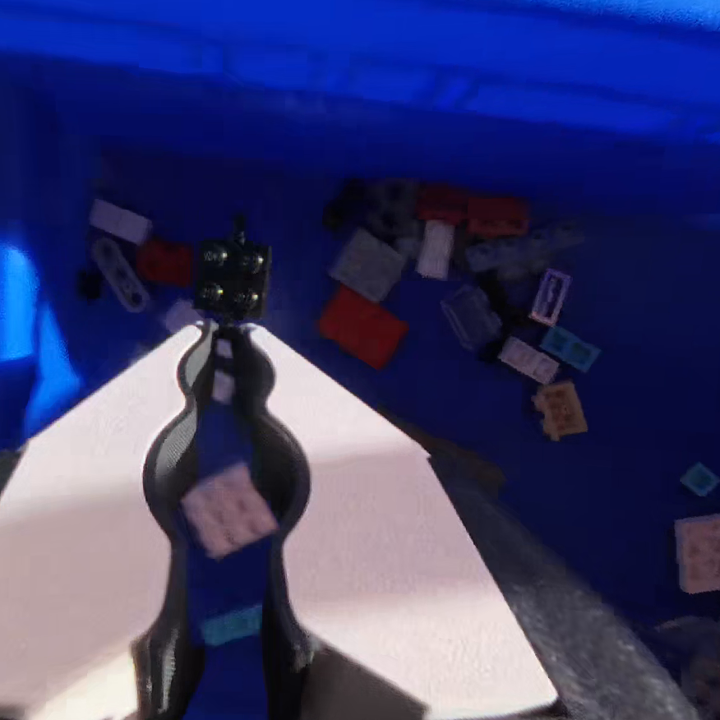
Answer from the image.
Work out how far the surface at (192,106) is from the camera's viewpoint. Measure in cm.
The range from the camera to the surface at (192,106) is 15.4 cm.
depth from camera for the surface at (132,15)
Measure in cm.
From the lens, the surface at (132,15) is about 11.5 cm away.
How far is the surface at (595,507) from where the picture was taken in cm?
The surface at (595,507) has a depth from the camera of 22.9 cm.
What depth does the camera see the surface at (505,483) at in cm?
From the lens, the surface at (505,483) is about 22.2 cm away.
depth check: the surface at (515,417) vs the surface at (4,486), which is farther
From the camera's viewpoint, the farther of the surface at (515,417) and the surface at (4,486) is the surface at (515,417).
